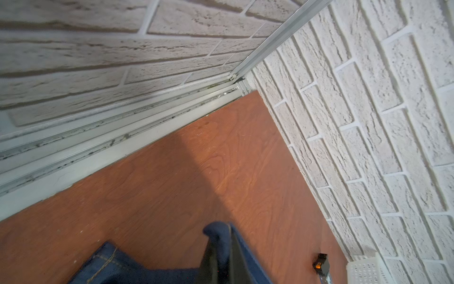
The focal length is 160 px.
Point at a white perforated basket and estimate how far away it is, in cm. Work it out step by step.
Location: (366, 271)
Opposite edges: (347, 269), (386, 269)
Size in the image = 386 - 347 = 39 px
Real size ~ 14.1 cm
Depth = focal length * real size / size in the image = 160 * 14.1 / 39 = 57.8 cm
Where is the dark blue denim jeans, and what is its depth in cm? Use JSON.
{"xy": [109, 267], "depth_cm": 16.5}
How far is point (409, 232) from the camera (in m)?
0.497
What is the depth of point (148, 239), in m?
0.205
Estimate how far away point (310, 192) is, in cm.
60.5
